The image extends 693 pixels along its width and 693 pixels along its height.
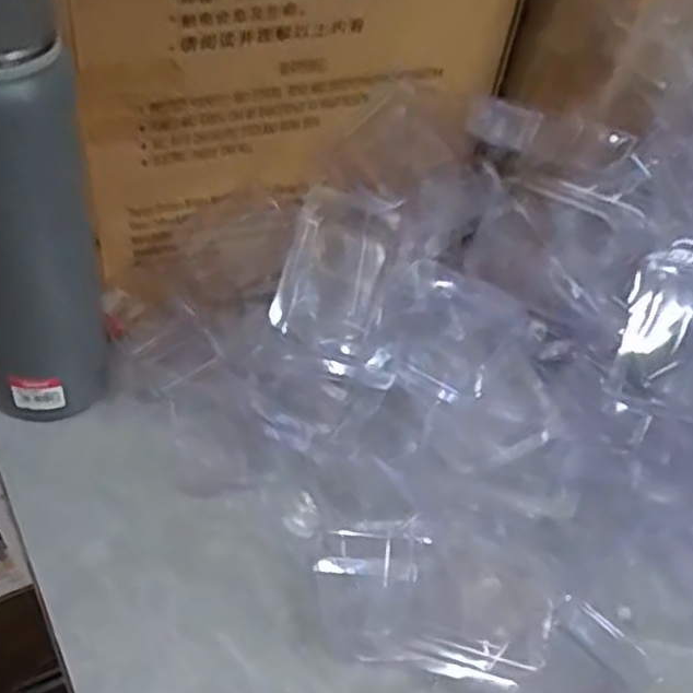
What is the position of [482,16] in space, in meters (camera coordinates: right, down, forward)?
(0.077, -0.197, 0.541)

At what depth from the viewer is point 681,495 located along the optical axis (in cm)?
47.7

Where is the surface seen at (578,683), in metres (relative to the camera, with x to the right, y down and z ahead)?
(0.119, 0.176, 0.395)

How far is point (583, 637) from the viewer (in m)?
0.41

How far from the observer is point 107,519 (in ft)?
1.41

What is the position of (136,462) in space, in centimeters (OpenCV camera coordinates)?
(-13.5, 7.4, 47.0)

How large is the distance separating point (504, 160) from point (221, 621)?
32.7 cm

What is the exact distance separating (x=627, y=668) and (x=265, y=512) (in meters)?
0.21

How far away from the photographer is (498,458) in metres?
0.46

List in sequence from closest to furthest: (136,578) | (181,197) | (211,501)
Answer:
(136,578)
(211,501)
(181,197)

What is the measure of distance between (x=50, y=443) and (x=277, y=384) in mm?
152

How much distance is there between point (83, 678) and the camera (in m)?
0.36

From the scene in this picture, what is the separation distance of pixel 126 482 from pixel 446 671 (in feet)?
0.72

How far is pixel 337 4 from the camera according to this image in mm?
494

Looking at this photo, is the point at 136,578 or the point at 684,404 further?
the point at 684,404

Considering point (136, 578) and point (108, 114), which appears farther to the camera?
point (108, 114)

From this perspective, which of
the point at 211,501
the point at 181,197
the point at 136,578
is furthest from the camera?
the point at 181,197

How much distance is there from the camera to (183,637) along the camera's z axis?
1.246ft

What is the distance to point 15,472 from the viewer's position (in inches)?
17.49

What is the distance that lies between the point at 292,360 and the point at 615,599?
232mm

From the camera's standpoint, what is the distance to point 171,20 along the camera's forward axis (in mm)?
449

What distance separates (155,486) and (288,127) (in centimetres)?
24.8
